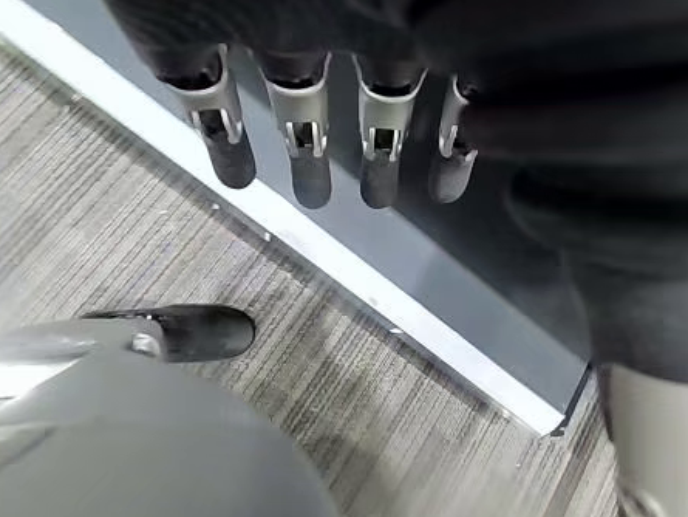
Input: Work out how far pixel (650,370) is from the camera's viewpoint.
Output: about 6.8 cm
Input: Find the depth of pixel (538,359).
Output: about 49.2 cm
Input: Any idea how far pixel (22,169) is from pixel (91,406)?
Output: about 42.7 cm
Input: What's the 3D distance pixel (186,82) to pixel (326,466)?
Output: about 55.1 cm
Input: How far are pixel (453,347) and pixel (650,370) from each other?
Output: about 43.2 cm
